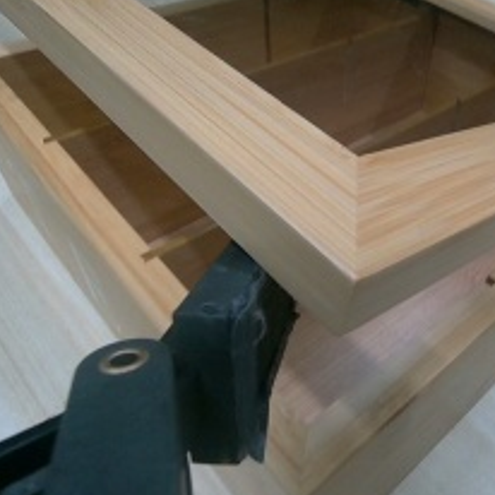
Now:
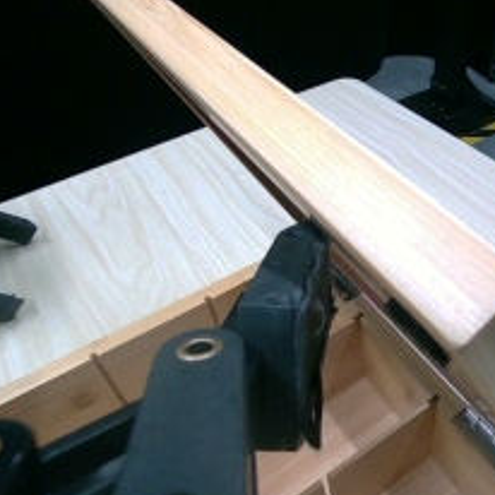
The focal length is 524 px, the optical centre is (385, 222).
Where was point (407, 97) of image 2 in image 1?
hidden
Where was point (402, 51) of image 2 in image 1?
out of view
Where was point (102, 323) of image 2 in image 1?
hidden
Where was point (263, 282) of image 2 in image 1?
on the gripper
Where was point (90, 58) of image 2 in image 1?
out of view
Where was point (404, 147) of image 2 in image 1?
out of view
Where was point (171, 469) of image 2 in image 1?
on the gripper
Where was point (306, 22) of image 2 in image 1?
out of view
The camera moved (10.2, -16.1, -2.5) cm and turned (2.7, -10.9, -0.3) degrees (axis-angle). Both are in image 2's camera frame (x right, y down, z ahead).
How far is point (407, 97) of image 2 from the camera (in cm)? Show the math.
Same point in image 1: hidden, so can't triangulate
Estimated depth ≈ 176.9 cm
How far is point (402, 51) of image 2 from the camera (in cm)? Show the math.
Same point in image 1: out of view, so can't triangulate
Estimated depth ≈ 190.6 cm
